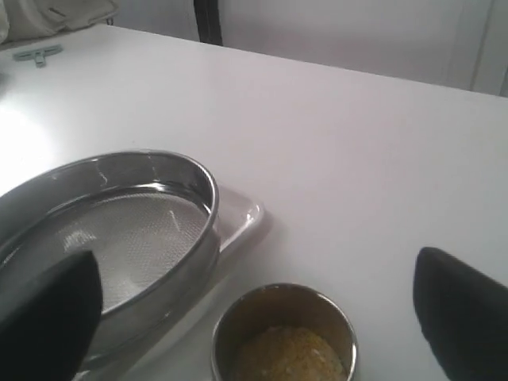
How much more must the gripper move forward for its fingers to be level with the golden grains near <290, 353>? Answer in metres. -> Estimated 0.069 m.
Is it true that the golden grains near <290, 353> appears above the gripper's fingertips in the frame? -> No.
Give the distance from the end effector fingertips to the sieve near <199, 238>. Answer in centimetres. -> My estimate: 15.5 cm.
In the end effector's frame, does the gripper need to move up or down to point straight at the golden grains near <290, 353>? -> The gripper should go down.
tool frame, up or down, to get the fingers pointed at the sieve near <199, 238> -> Move the gripper down.
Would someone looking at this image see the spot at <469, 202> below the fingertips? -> No.
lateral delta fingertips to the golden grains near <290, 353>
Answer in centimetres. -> Approximately 2.2 cm to the right.
